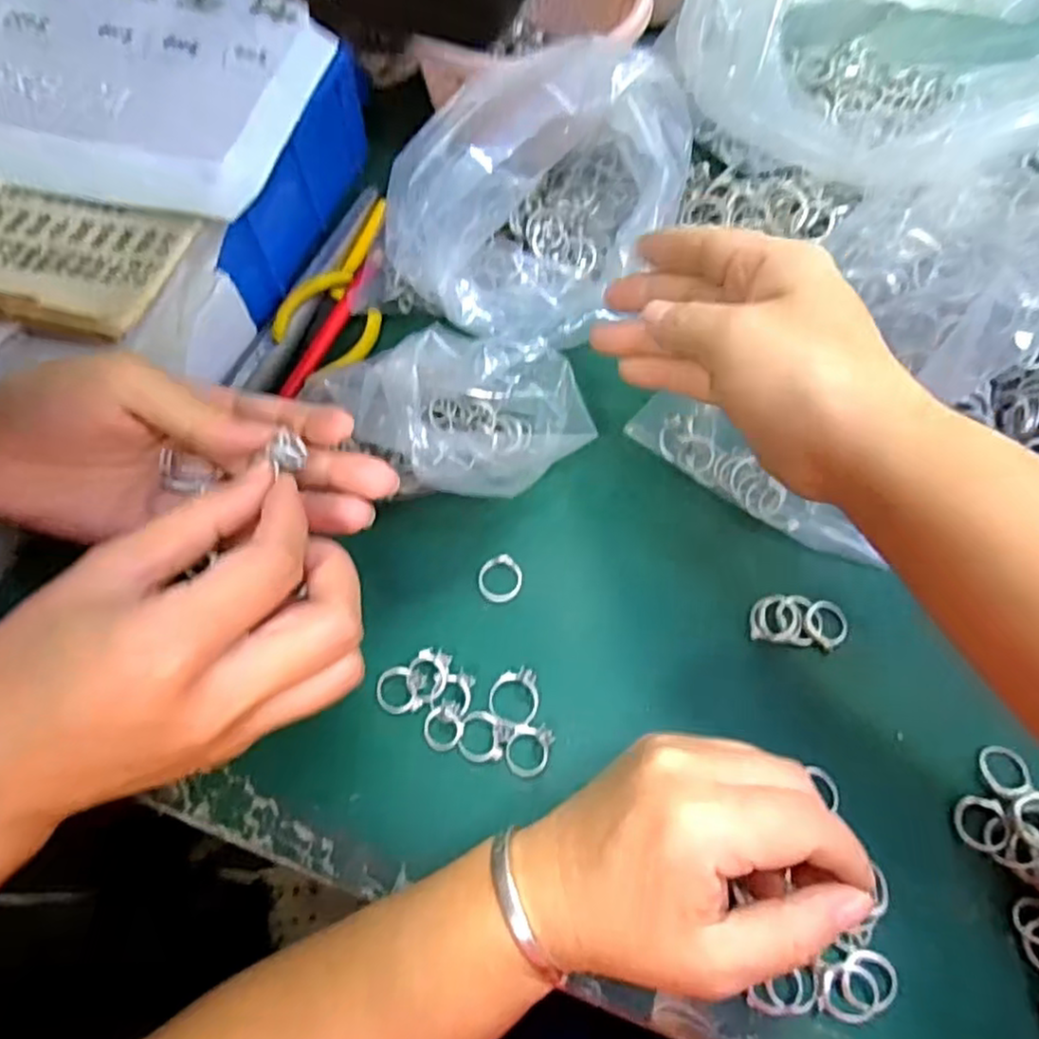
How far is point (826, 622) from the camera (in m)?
0.334
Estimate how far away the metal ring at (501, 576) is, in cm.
34.9
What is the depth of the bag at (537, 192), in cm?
37.2
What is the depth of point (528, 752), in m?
0.309
